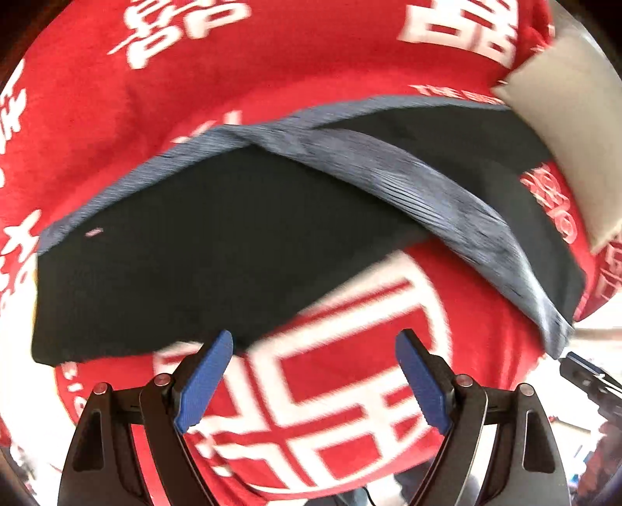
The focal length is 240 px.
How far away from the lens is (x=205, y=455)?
0.522 feet

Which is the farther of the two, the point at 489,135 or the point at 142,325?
the point at 489,135

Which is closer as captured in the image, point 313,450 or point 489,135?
point 313,450

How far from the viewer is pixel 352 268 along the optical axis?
0.176 m

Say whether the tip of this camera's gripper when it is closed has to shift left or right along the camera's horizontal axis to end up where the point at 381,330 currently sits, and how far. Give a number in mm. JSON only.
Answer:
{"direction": "right", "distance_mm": 52}

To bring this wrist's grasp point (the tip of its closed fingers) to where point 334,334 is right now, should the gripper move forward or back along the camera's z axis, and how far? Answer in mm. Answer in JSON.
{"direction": "forward", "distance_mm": 42}

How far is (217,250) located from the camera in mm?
180

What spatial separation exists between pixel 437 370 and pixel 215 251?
0.560ft

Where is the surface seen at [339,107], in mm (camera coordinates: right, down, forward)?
(28, -170, 217)

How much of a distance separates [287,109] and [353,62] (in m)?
0.112

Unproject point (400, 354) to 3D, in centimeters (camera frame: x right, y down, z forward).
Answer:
(4.2, 4.3, 10.4)

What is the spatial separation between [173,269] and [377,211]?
0.177 meters

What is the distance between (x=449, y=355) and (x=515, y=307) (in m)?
0.091

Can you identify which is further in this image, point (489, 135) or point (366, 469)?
point (489, 135)

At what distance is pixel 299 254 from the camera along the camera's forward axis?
17.8 centimetres

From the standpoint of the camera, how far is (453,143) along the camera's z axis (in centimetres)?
20.5

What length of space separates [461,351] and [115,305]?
12.42 inches

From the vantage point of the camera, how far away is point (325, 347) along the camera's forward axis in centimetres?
17.0

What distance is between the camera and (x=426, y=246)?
0.187m

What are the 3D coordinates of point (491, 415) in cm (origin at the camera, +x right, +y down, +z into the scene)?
(6.0, 5.1, 5.2)

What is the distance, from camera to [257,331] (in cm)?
16.5

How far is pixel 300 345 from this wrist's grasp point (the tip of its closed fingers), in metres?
0.049

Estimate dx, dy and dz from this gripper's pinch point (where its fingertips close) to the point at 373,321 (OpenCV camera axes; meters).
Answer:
(0.045, 0.007, 0.041)

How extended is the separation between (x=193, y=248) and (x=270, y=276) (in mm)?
73

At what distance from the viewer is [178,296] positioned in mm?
173
